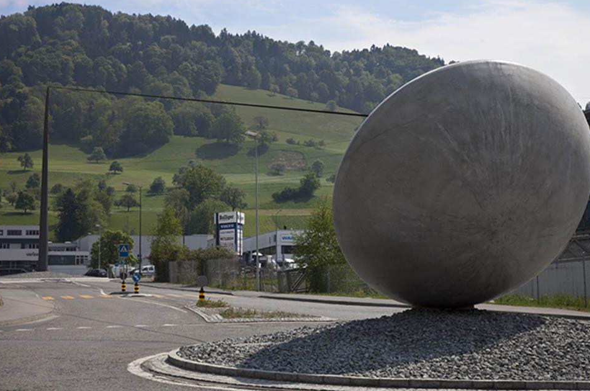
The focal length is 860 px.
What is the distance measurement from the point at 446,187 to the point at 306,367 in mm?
3349

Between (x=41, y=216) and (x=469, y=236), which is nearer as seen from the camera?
(x=469, y=236)

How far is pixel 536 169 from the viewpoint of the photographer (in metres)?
12.9

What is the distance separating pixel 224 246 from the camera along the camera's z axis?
67155 mm

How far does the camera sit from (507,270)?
1329 cm

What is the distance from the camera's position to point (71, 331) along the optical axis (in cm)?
2131

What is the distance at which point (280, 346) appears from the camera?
13294 mm

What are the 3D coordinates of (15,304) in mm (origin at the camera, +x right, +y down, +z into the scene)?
(-10515, 4101, 32171)

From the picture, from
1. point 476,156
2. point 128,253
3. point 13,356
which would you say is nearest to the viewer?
point 476,156

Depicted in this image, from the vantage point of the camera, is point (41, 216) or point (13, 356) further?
point (41, 216)

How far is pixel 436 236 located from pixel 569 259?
25.6 metres

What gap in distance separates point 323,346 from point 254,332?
6.87 m

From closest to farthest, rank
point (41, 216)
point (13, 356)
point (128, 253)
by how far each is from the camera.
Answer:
1. point (13, 356)
2. point (128, 253)
3. point (41, 216)

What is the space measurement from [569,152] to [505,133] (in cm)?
118

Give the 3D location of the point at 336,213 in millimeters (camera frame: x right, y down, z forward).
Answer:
(672, 296, 13829)

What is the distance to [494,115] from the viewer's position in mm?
12975

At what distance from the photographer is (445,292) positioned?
1351 cm

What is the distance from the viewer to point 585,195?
13.7 metres

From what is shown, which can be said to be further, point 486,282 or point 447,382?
point 486,282

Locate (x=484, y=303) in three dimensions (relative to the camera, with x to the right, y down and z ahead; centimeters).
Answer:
(708, 404, 3189)

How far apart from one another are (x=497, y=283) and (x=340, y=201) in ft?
9.11

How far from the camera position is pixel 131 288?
54.4m

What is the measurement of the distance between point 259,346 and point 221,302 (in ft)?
57.2
